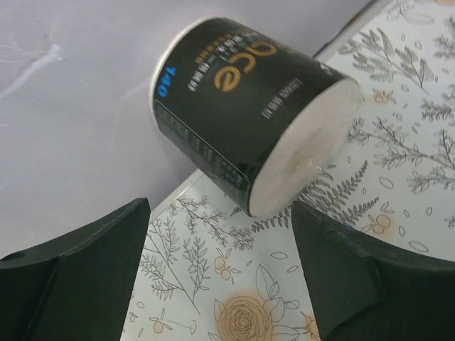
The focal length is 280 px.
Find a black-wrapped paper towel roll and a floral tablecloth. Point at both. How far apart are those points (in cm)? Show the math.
Black-wrapped paper towel roll: pixel (242, 114), depth ~ 14.2 cm
Floral tablecloth: pixel (405, 142), depth ~ 19.6 cm
Offset across the image ~ 12.1 cm
Depth offset = 19.6 - 14.2 = 5.4 cm
Straight-line distance = sqrt(offset across the image**2 + depth offset**2) = sqrt(12.1**2 + 5.4**2) = 13.3 cm
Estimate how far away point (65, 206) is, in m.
0.230
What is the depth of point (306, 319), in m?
0.191
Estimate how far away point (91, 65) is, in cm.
16.5
